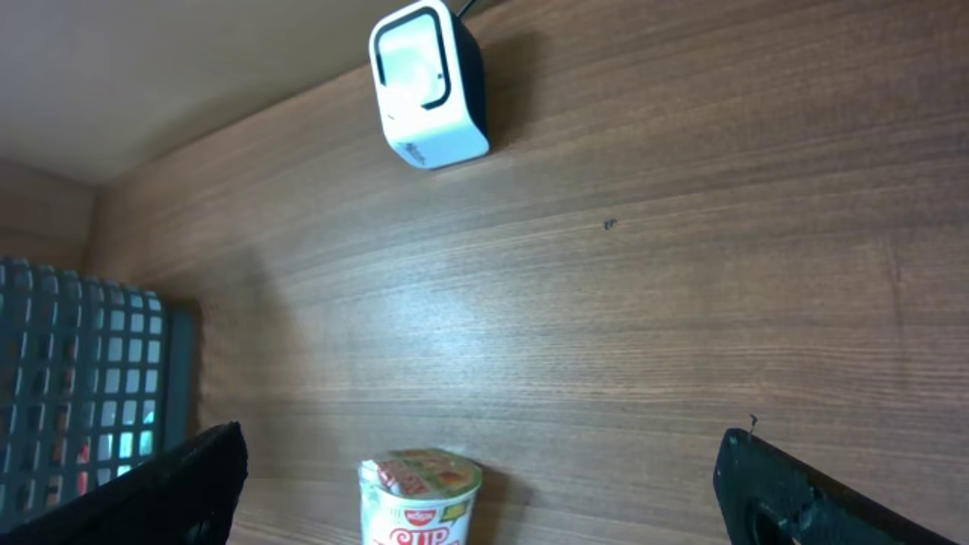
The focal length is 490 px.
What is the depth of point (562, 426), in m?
0.379
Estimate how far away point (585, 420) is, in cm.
37.1
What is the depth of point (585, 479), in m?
0.363
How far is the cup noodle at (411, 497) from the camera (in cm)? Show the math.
Physical span ≈ 8.3 cm
Opposite edges: (362, 497), (474, 497)
Span in the image = 474 - 362 = 112 px
Depth = focal length · physical span / span in the image = 490 · 8.3 / 112 = 36.3 cm
